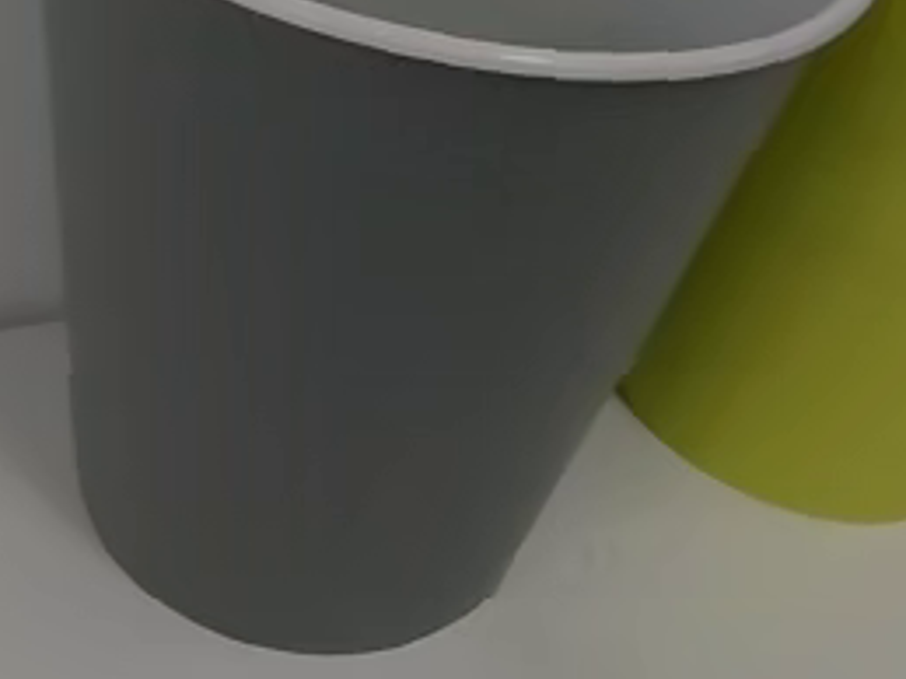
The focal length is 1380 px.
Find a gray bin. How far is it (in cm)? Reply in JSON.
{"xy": [369, 271], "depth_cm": 30.9}
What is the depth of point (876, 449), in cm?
47.1
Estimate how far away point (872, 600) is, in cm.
47.7
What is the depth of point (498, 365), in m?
0.34
